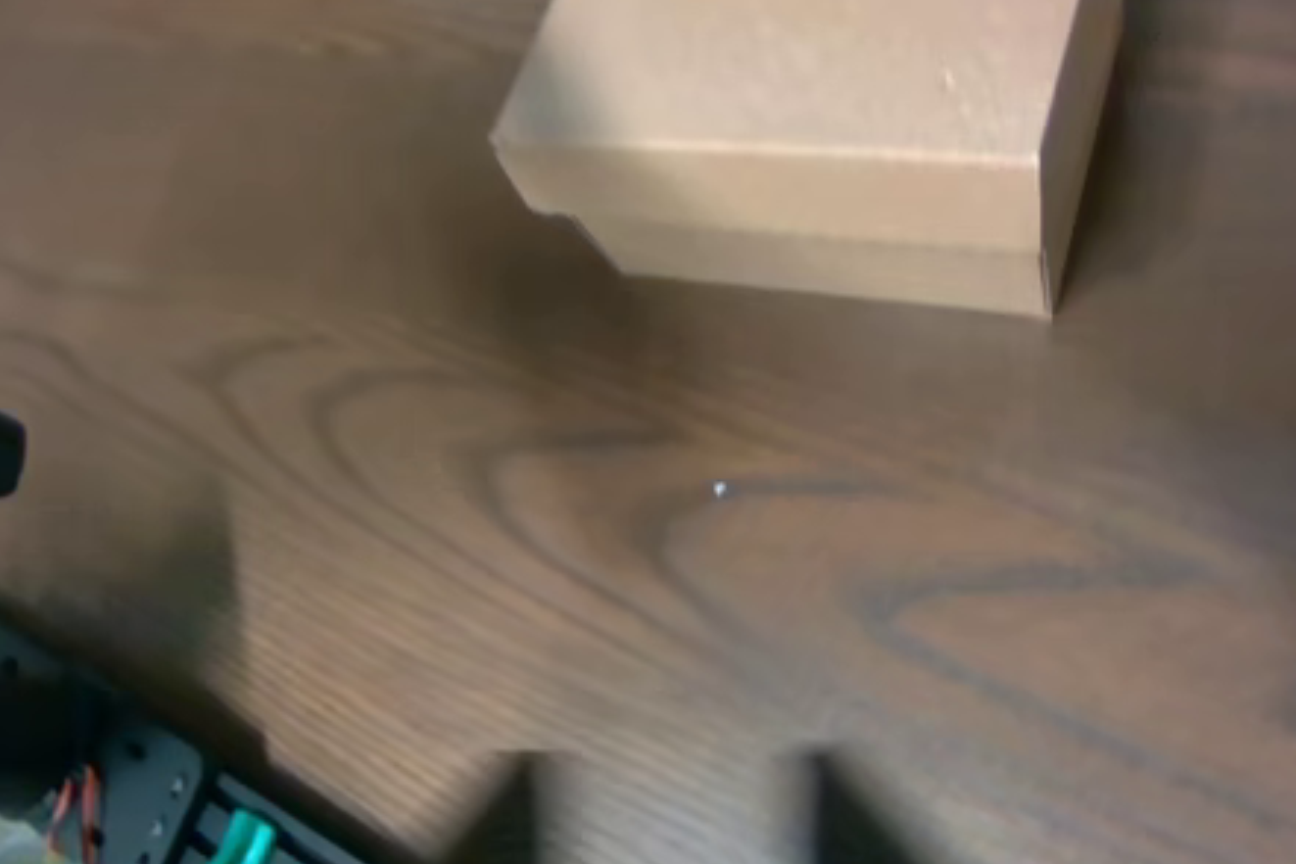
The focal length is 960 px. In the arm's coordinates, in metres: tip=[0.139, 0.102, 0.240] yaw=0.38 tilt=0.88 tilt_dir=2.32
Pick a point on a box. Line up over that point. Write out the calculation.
Box: at (803, 113)
Where the gripper would land: (980, 834)
Gap right in the picture ≈ -0.019 m
Gap up in the picture ≈ 0.212 m
Picture right, in the arm's axes = (cos(yaw), sin(yaw)) = (cos(0.38), sin(0.38)) = (0.929, 0.371)
Picture up, in the arm's axes = (-sin(yaw), cos(yaw)) = (-0.371, 0.929)
Move = gap right × picture right + gap up × picture up = -0.019 × (0.929, 0.371) + 0.212 × (-0.371, 0.929) = (-0.096, 0.190) m
Target = tip + move = (0.139, 0.102) + (-0.096, 0.190) = (0.043, 0.292) m
Length of the move = √((-0.096)² + 0.190²) = 0.213 m
Lined up already (within 0.02 m)? 0.213 ≥ 0.02, so no
